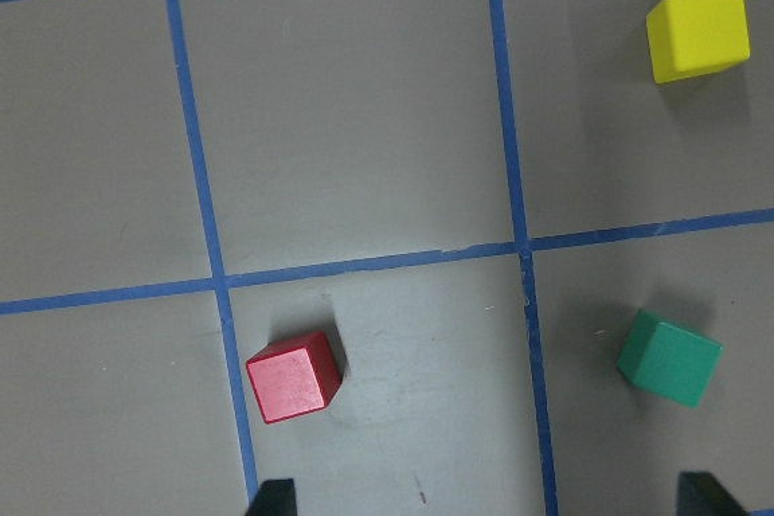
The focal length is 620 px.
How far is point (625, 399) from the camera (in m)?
0.493
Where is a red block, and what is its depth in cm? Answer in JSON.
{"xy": [293, 374], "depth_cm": 44.4}
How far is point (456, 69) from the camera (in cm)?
46.8
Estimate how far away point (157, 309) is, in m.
0.495
